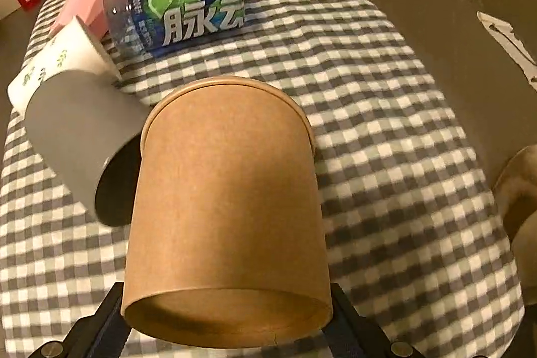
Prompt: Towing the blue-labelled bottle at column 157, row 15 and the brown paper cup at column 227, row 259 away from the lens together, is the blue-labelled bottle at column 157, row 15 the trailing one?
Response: no

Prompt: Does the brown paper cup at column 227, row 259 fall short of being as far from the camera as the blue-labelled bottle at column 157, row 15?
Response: yes

